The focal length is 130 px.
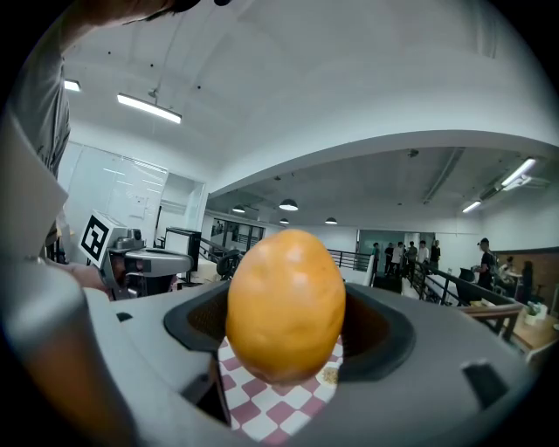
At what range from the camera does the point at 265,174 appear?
5.858 feet

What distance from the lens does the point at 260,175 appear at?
1861 mm

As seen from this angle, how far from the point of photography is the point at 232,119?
2.549 meters

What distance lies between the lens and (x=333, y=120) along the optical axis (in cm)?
107.8

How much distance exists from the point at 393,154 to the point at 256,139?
3054mm

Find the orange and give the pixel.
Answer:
(287, 306)

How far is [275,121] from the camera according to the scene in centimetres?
179.4

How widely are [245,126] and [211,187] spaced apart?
1738 millimetres

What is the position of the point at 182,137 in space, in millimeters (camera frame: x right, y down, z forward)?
(-2510, -2102, 2516)

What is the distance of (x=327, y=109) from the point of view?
1.145 metres

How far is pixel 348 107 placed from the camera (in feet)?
3.201

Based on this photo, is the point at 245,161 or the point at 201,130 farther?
the point at 201,130

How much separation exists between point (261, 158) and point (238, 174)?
62.9cm

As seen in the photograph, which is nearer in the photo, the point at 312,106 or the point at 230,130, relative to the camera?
the point at 312,106

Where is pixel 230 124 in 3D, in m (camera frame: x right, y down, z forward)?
(-1.296, -2.388, 2.704)

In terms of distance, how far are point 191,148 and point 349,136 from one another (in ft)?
11.784

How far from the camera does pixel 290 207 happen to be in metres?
3.628
